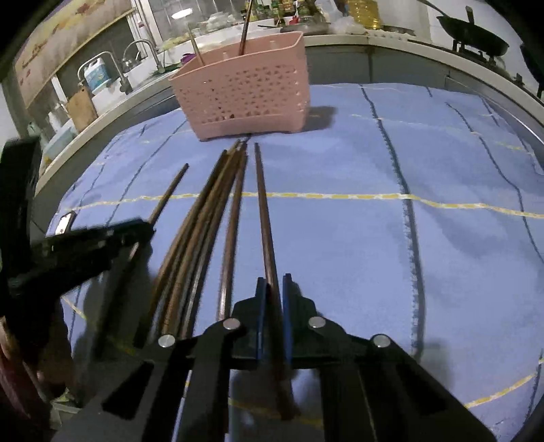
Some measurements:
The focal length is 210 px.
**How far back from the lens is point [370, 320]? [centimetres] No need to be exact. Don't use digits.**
Ten centimetres

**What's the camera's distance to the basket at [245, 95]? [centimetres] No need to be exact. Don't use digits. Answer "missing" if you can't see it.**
Nineteen centimetres

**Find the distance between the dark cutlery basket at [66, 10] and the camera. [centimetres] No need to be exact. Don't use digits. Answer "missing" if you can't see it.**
missing

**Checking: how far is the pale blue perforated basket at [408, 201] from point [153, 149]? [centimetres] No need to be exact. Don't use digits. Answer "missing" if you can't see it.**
missing

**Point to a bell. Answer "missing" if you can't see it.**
missing

